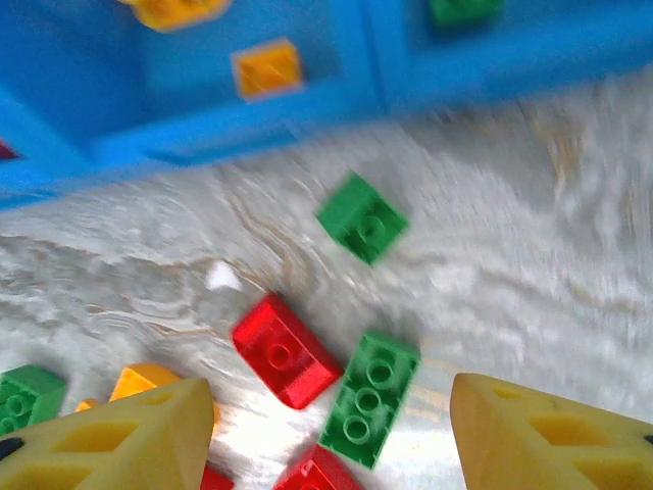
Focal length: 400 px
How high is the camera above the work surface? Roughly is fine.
0.22 m
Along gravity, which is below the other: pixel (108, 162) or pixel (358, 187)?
pixel (358, 187)
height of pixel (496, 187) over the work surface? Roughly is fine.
0.00 m
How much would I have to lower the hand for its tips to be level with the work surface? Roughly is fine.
0.13 m
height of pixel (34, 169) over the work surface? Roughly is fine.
0.06 m
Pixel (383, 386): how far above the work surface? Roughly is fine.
0.02 m
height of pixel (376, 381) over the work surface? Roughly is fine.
0.02 m
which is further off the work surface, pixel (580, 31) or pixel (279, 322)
pixel (580, 31)
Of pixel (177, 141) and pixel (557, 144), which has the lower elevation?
pixel (557, 144)
